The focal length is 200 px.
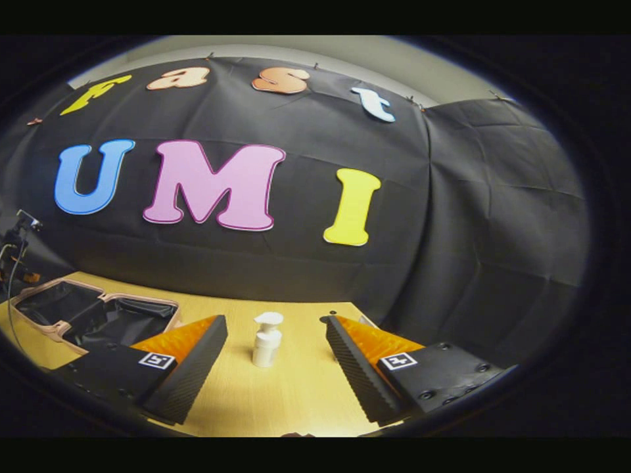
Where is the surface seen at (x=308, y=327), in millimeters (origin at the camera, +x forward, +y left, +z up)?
(506, 9, -287)

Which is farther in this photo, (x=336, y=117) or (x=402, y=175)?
(x=402, y=175)

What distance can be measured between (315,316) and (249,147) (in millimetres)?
589

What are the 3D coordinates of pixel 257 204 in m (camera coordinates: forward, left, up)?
(0.499, 0.146, 0.096)

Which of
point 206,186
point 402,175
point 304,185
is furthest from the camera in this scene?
point 402,175

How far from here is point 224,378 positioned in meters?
0.236

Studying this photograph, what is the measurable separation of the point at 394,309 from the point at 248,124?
97.1 cm

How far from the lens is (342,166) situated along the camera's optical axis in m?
0.564

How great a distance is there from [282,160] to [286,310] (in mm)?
502

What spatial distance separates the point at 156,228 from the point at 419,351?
1.967ft

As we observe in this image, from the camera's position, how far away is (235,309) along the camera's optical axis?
1.682 ft

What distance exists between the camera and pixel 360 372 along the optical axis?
2.80 inches

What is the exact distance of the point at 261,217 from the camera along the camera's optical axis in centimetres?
51.2

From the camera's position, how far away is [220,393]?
0.191m

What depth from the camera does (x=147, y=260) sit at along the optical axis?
1.387 feet

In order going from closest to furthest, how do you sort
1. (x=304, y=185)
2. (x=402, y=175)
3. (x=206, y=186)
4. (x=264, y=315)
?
(x=264, y=315)
(x=206, y=186)
(x=304, y=185)
(x=402, y=175)

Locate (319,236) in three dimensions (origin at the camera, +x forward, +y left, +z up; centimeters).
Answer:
(58.9, -1.3, 0.1)

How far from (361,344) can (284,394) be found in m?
0.288

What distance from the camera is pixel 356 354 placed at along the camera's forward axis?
0.085m

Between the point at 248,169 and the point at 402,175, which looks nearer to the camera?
the point at 248,169

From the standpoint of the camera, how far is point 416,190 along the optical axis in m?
0.702

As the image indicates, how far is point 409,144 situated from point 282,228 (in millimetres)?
664

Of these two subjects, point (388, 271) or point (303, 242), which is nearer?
point (303, 242)
